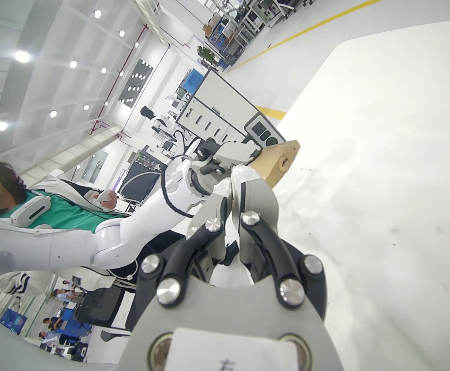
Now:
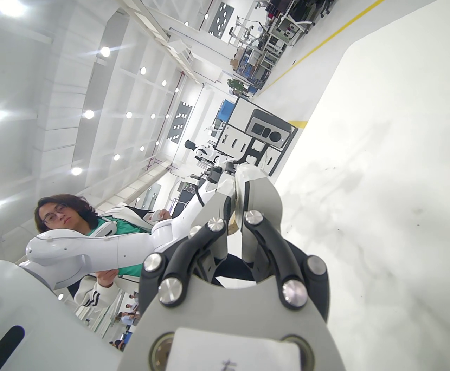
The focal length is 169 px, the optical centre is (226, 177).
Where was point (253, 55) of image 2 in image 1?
[229, 26]
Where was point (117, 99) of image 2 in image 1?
[59, 41]
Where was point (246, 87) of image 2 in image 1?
[217, 60]
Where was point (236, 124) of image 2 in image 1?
[203, 99]
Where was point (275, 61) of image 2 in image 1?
[251, 39]
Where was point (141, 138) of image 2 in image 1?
[86, 95]
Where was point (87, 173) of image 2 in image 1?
[15, 130]
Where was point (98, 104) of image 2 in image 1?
[35, 45]
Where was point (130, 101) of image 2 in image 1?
[77, 47]
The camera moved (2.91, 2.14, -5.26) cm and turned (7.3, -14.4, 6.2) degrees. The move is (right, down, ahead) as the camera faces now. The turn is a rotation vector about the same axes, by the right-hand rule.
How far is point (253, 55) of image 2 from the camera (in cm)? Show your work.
Match in image 1: (229, 26)
Lens distortion: too large to triangulate
Depth ≈ 473.2 cm
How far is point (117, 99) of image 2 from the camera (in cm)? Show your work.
Match in image 1: (59, 41)
Lens distortion: too large to triangulate
Depth ≈ 377.6 cm
